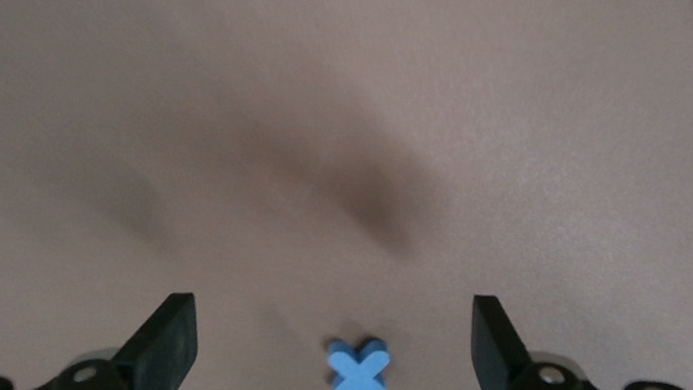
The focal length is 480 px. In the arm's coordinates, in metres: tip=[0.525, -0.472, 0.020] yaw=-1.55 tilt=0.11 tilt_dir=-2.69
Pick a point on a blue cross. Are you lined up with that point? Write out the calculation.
Blue cross: at (358, 369)
Spot straight below the gripper: (335, 285)
Gap right in the picture ≈ 0.008 m
Gap up in the picture ≈ -0.033 m
Picture right, in the arm's axes = (cos(yaw), sin(yaw)) = (cos(-1.55), sin(-1.55)) = (0.021, -1.000)
Picture up, in the arm's axes = (-sin(yaw), cos(yaw)) = (1.000, 0.021)
Move = gap right × picture right + gap up × picture up = 0.008 × (0.021, -1.000) + (-0.033) × (1.000, 0.021) = (-0.033, -0.009) m
Target = tip + move = (0.525, -0.472) + (-0.033, -0.009) = (0.492, -0.481) m
Length of the move = √((-0.033)² + (-0.009)²) = 0.034 m
Lined up (within 0.02 m)? 0.034 ≥ 0.02, so no
